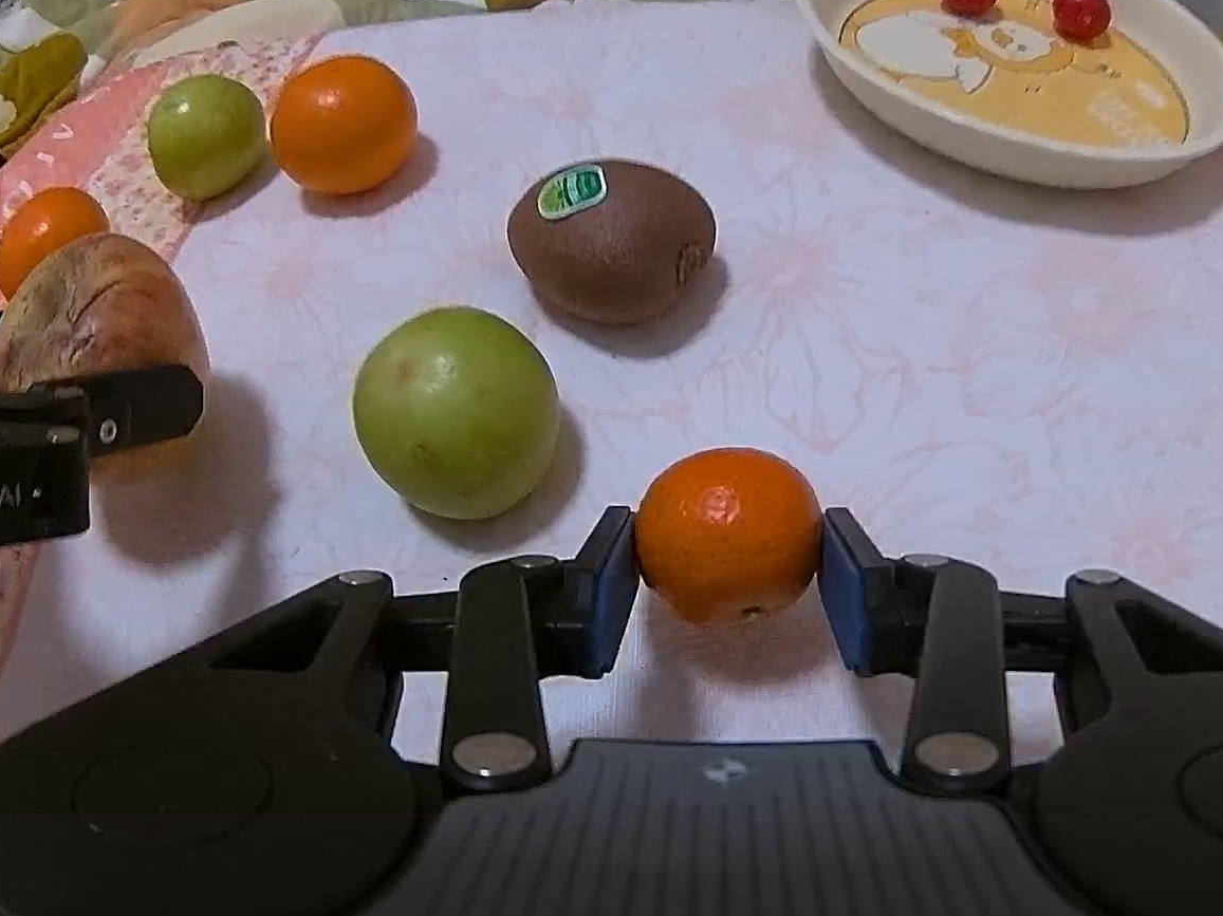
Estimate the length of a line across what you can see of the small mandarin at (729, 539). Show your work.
Physical span ≈ 3.1 cm
Endpoints: (729, 448), (729, 623)
Span in pixels = 623 - 448 = 175 px
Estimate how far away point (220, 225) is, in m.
0.276
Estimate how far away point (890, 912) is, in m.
0.040
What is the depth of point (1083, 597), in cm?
8.6
